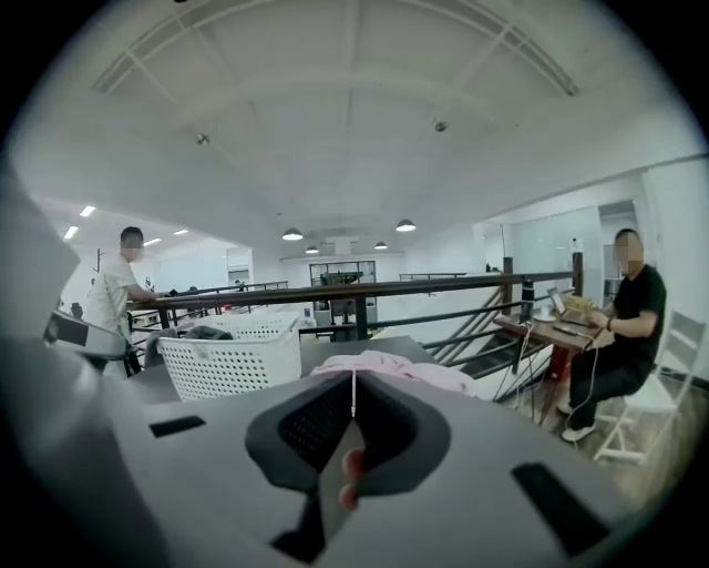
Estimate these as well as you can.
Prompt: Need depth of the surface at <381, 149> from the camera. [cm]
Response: 276.0

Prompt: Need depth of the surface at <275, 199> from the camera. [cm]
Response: 395.7

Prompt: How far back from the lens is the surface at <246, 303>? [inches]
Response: 32.7

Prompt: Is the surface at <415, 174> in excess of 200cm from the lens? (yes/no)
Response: Yes

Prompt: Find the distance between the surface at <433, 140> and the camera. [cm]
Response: 239.3

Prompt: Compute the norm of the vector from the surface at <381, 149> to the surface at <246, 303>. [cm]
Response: 360.9

